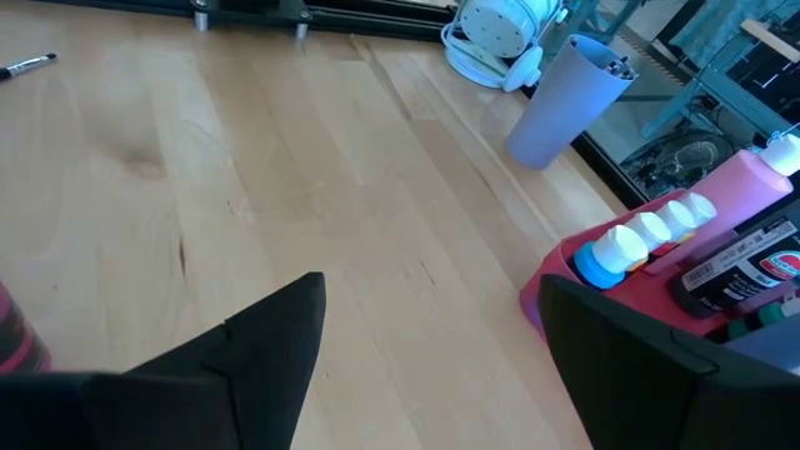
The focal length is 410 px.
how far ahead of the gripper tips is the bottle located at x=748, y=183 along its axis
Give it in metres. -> 0.231
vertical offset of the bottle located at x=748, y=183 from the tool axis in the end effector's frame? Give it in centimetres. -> down by 3.2
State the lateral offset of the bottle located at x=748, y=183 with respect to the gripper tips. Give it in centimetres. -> right by 28.1
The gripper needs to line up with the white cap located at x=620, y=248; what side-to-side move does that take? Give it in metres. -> right by 0.133
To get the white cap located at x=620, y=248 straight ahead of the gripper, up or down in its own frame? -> down
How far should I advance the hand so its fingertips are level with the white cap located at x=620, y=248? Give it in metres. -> 0.144
